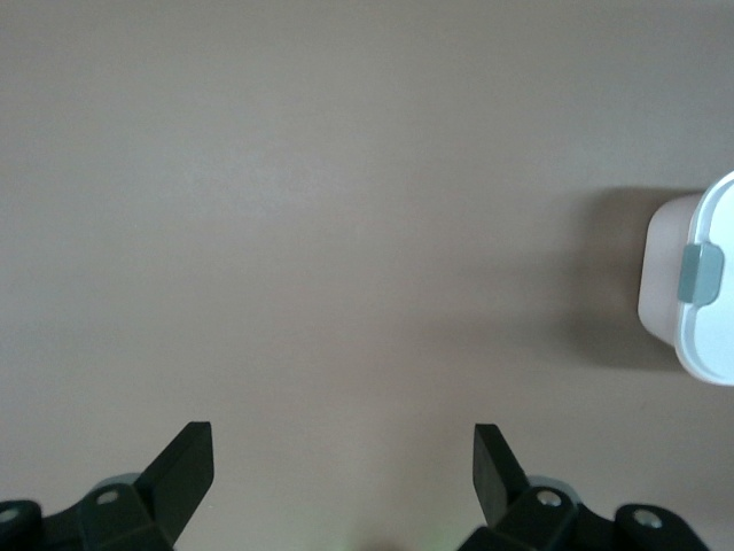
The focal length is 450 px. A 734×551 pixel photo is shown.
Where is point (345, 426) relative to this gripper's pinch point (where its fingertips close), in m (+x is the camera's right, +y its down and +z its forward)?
(-0.028, 0.164, 0.523)

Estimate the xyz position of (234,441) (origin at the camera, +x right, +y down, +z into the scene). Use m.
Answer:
(-0.215, 0.255, 0.701)

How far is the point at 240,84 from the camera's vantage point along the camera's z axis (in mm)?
620

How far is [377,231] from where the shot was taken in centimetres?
64.0

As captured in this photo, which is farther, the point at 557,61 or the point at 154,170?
the point at 154,170

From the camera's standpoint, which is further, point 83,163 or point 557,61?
point 83,163

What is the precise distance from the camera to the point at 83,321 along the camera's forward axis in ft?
2.25

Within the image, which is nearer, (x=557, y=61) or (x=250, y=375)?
(x=557, y=61)

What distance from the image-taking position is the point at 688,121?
595 mm

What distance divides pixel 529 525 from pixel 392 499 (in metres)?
0.67

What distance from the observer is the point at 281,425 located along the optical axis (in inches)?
27.26

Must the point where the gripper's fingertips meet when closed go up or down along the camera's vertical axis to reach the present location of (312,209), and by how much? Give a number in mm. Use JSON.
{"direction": "up", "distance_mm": 164}

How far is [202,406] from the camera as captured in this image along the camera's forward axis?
2.281ft

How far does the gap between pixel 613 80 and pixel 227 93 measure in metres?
0.53

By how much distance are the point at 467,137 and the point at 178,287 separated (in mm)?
476

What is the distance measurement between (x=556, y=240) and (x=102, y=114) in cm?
67.6

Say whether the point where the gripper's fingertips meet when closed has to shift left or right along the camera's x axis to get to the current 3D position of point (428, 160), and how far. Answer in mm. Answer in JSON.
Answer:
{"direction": "right", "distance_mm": 91}

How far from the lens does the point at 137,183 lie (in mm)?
648

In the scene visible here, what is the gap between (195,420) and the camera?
69.9 cm

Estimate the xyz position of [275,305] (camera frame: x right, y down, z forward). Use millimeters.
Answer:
(-142, 38, 665)

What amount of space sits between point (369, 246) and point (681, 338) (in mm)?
397

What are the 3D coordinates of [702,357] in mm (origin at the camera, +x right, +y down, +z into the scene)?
(367, 85, 487)

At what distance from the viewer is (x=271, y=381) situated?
2.240 feet

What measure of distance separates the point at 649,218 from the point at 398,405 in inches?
17.66

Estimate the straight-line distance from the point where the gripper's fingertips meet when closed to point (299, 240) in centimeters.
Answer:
50.7
